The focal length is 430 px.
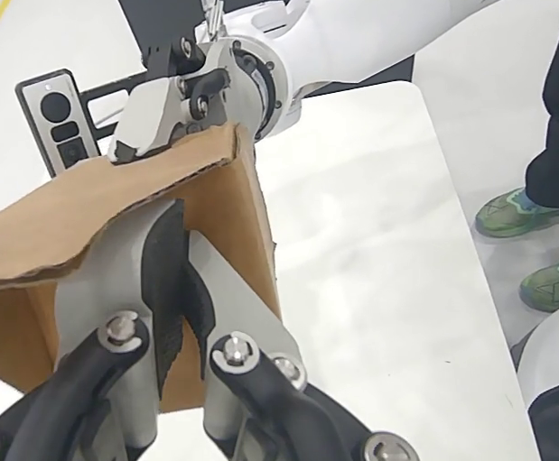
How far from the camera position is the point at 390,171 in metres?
0.576

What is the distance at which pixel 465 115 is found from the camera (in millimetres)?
1512

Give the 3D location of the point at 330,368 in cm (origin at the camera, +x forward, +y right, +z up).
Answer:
(45.6, 5.1, -14.0)

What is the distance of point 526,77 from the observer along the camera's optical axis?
156.7 cm

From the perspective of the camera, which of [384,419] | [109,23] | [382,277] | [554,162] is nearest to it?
[384,419]

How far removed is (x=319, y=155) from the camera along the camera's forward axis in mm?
605

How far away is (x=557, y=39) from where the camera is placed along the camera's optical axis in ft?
5.405

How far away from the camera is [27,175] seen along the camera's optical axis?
162.9cm

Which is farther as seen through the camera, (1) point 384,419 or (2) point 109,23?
(2) point 109,23

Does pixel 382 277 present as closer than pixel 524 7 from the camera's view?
Yes

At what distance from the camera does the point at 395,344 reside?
1.514ft

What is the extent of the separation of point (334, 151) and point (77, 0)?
2537 millimetres

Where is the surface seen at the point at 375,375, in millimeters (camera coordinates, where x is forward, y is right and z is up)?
(448, 92, -142)

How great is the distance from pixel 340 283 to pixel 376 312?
0.047 metres

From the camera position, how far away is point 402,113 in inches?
24.62

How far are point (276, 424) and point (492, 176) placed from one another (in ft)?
4.730

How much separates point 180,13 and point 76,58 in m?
1.286

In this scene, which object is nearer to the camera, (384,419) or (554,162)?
(384,419)

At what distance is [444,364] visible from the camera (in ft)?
1.463

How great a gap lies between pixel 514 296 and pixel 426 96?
2.379 ft

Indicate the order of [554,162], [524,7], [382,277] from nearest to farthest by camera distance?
[382,277] → [554,162] → [524,7]

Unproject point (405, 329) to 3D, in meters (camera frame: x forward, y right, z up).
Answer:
(0.469, 0.124, -0.100)

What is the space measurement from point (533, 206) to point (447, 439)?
953 mm
